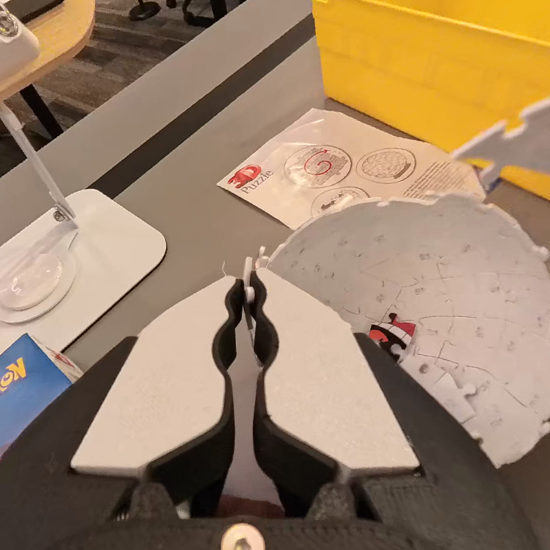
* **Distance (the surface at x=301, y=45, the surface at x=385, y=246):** 43.6cm
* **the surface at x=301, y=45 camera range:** 51.1cm
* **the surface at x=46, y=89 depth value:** 226.6cm
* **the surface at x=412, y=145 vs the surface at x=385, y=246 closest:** the surface at x=385, y=246
